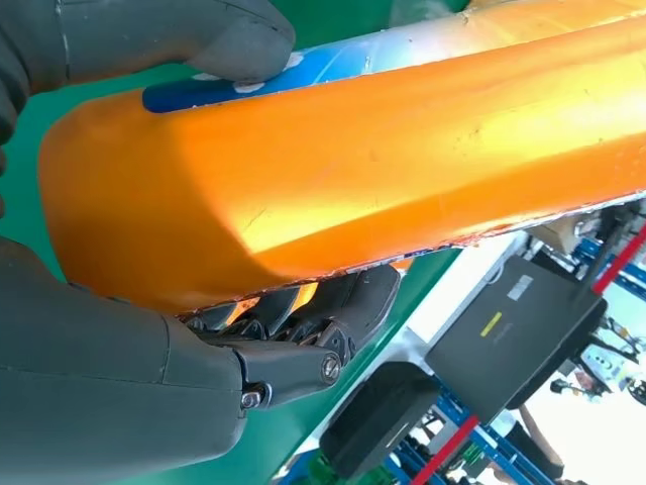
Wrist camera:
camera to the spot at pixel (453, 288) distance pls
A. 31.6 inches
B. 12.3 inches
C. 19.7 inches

A. 31.6 inches

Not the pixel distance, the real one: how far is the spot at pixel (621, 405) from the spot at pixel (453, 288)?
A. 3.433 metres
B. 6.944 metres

A. 3.433 metres

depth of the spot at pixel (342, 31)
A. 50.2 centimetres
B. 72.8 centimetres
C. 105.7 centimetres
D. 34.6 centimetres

D. 34.6 centimetres

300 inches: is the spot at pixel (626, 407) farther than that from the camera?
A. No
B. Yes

A. No

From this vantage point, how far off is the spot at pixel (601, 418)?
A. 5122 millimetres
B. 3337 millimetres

B. 3337 millimetres

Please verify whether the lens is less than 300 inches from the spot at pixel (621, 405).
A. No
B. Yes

B. Yes

